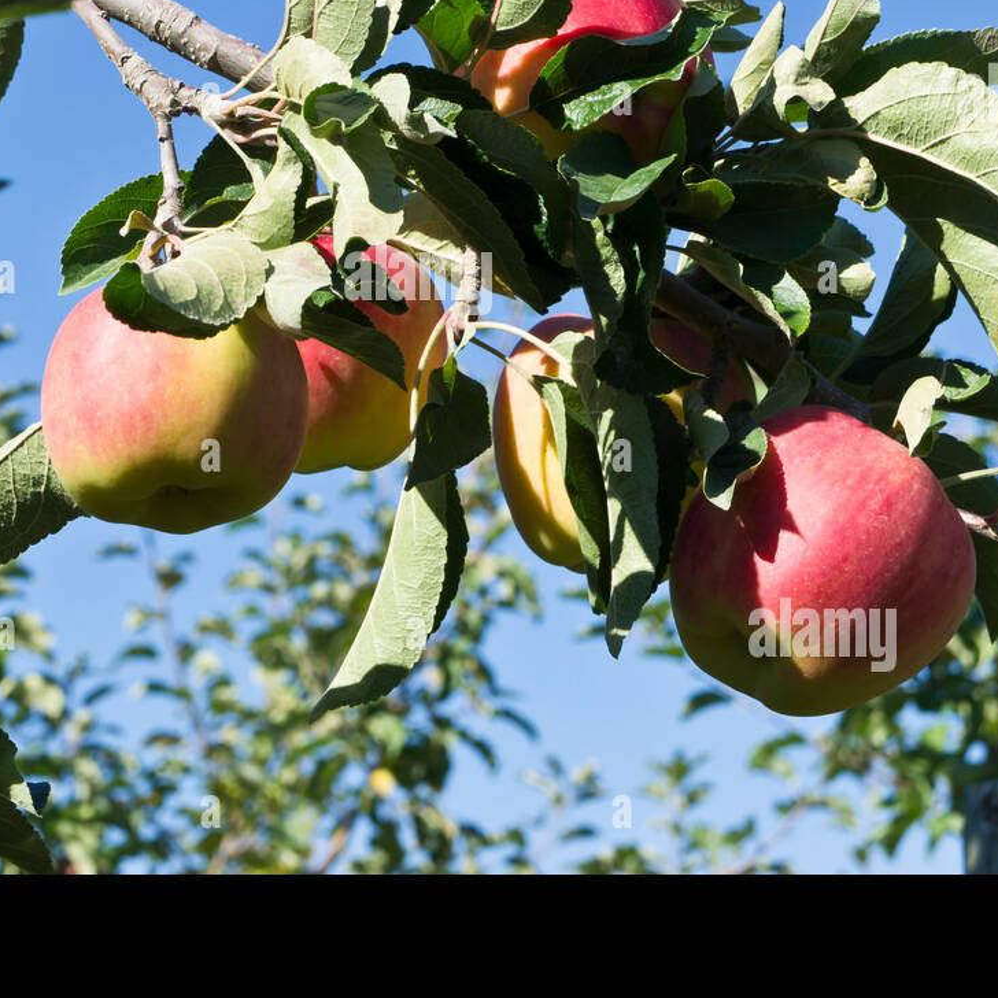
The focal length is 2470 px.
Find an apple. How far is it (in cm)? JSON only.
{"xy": [821, 568], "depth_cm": 67.1}
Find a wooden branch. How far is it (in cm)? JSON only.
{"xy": [156, 15], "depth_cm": 71.6}
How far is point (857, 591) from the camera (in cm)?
67.2
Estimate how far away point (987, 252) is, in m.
0.680
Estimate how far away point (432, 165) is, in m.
0.623
